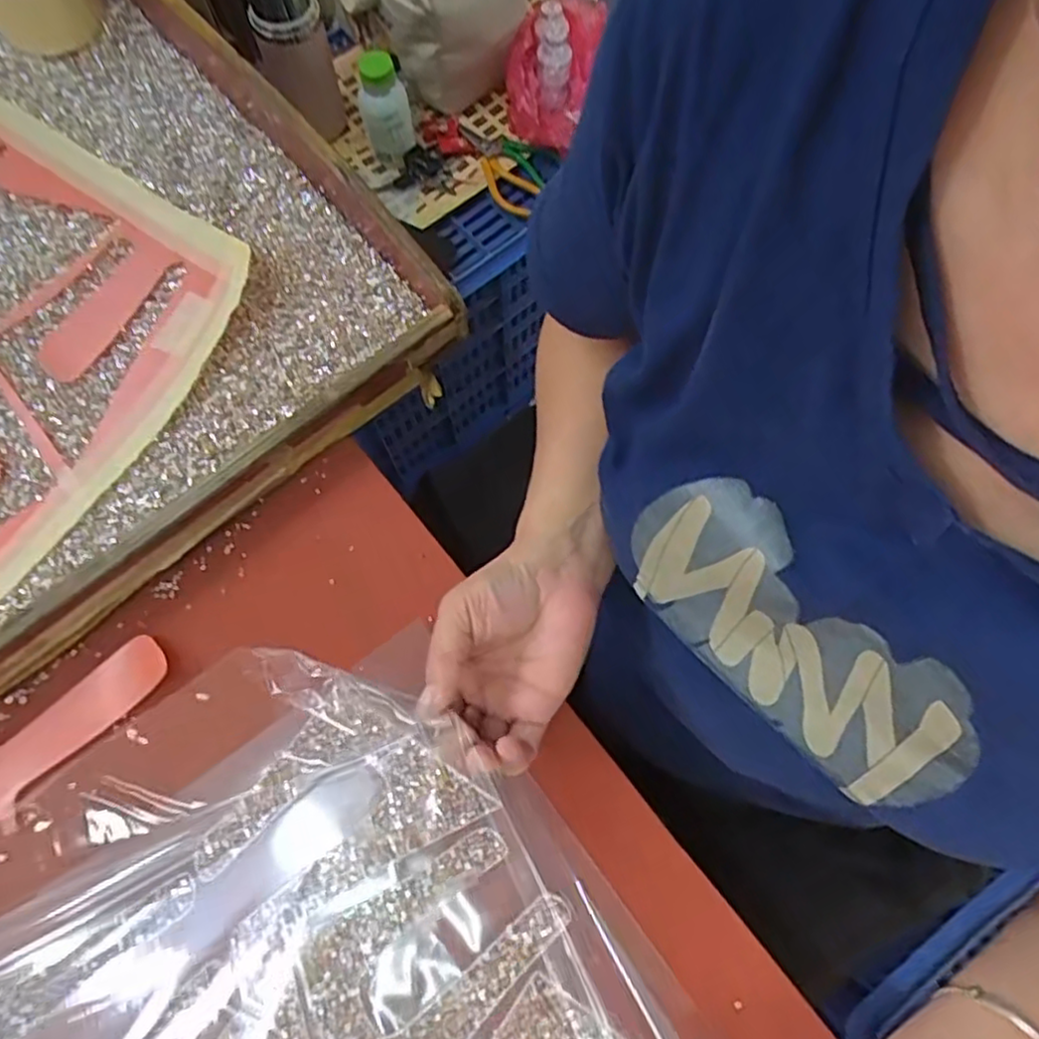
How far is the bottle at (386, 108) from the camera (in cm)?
83.1
